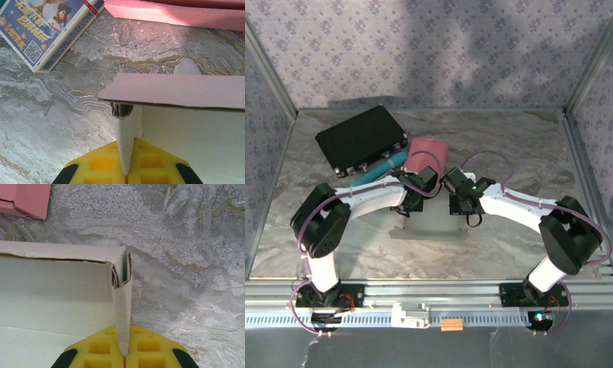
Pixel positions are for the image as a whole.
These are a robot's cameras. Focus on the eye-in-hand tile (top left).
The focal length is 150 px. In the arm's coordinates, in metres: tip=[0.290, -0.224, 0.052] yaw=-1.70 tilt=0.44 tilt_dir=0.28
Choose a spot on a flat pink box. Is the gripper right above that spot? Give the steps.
Flat pink box: pixel (172, 11)
Going straight down, the gripper lands at: (134, 131)
Gap right in the image ≈ 0.028 m
Gap up in the image ≈ 0.083 m
Image right, in the arm's axes = (cos(yaw), sin(yaw)) = (cos(-1.70), sin(-1.70)) = (-0.129, -0.992)
Image up, in the arm's axes = (-sin(yaw), cos(yaw)) = (0.992, -0.129)
Move = gap right * image right + gap up * image up = 0.028 * (-0.129, -0.992) + 0.083 * (0.992, -0.129) = (0.079, -0.038) m
Goal = tip + move = (0.290, -0.224) + (0.079, -0.038) = (0.369, -0.262) m
Distance to move = sqrt(0.079^2 + (-0.038)^2) = 0.088 m
Lined up (within 0.02 m)? 0.088 >= 0.02, so no
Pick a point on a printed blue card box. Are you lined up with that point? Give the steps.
Printed blue card box: pixel (50, 26)
Going straight down, the gripper lands at: (134, 131)
Gap right in the image ≈ -0.064 m
Gap up in the image ≈ 0.086 m
Image right, in the arm's axes = (cos(yaw), sin(yaw)) = (cos(-1.70), sin(-1.70)) = (-0.129, -0.992)
Image up, in the arm's axes = (-sin(yaw), cos(yaw)) = (0.992, -0.129)
Move = gap right * image right + gap up * image up = -0.064 * (-0.129, -0.992) + 0.086 * (0.992, -0.129) = (0.094, 0.052) m
Goal = tip + move = (0.290, -0.224) + (0.094, 0.052) = (0.384, -0.172) m
Distance to move = sqrt(0.094^2 + 0.052^2) = 0.107 m
Lined up (within 0.02 m)? 0.107 >= 0.02, so no
